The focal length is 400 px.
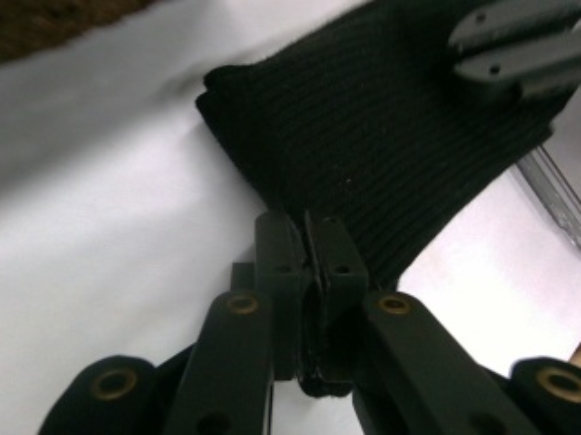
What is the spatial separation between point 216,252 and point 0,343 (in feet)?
0.192

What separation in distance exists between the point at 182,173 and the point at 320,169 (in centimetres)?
4.3

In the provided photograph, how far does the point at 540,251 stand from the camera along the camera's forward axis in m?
0.171

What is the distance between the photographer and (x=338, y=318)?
0.249ft

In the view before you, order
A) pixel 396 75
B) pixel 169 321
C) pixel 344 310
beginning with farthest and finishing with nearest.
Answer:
pixel 396 75
pixel 169 321
pixel 344 310

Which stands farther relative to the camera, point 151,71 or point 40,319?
point 151,71

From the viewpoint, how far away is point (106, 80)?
0.112 m

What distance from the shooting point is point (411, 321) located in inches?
2.65

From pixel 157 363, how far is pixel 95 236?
0.125 feet

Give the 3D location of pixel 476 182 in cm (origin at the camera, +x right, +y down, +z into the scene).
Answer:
(5.9, -1.1, 13.0)

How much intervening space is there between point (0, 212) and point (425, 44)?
0.140 meters

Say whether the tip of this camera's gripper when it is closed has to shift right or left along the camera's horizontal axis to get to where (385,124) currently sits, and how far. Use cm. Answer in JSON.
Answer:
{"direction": "right", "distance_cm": 2.8}

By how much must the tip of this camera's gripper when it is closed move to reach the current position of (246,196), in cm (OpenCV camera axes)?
(-1.4, -1.4, 0.9)

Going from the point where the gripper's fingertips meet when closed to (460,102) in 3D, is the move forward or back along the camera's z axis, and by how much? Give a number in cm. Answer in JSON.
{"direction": "forward", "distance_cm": 2.0}

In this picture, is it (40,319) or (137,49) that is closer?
(40,319)

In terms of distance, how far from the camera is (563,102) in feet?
0.511

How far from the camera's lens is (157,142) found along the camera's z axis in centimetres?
11.5

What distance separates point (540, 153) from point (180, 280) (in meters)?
0.160

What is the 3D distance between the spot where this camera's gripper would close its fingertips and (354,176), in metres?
0.026

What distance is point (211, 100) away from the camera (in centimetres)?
9.7

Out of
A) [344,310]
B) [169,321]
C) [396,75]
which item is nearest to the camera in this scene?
[344,310]

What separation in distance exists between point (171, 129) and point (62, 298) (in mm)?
57

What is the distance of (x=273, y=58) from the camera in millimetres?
104

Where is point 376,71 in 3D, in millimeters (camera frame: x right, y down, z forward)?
(26, -45, 125)

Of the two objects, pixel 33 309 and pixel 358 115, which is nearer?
pixel 33 309

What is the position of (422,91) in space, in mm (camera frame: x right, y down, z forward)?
(43, -41, 132)

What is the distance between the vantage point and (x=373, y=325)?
0.067 metres
